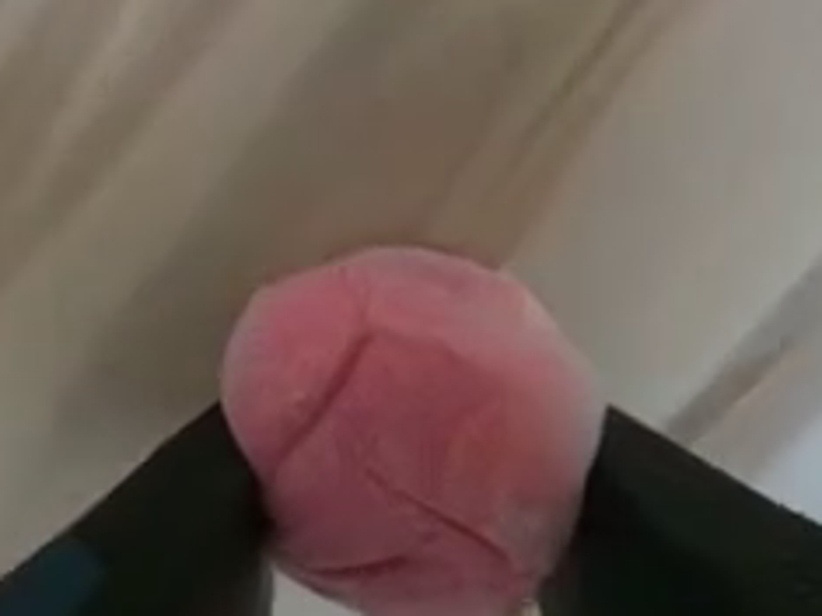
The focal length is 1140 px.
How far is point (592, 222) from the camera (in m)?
0.103
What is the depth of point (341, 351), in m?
0.086
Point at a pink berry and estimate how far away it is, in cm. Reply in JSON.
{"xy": [407, 435], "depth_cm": 8.4}
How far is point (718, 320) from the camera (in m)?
0.106
